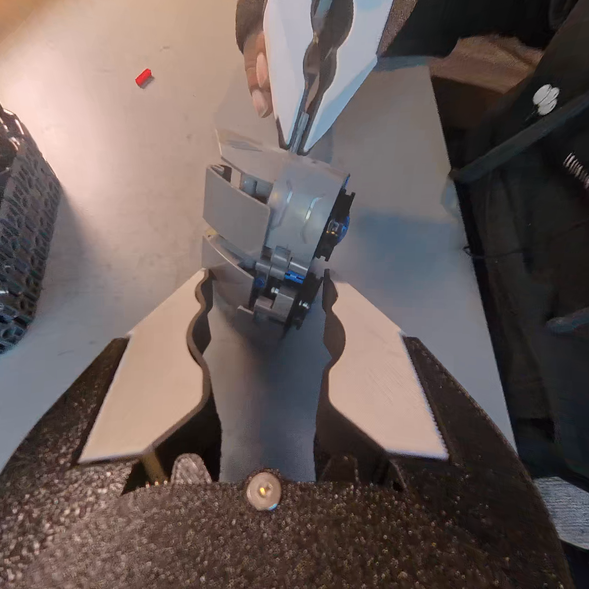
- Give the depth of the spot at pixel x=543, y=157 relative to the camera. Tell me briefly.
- The depth of the spot at pixel x=543, y=157 is 22cm.
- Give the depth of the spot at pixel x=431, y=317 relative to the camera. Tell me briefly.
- The depth of the spot at pixel x=431, y=317 is 21cm.
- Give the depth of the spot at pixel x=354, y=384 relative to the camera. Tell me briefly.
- The depth of the spot at pixel x=354, y=384 is 8cm.
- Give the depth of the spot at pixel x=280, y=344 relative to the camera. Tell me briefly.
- The depth of the spot at pixel x=280, y=344 is 17cm.
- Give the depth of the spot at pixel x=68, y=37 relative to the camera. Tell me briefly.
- The depth of the spot at pixel x=68, y=37 is 22cm.
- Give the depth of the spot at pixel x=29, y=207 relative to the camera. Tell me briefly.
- The depth of the spot at pixel x=29, y=207 is 14cm.
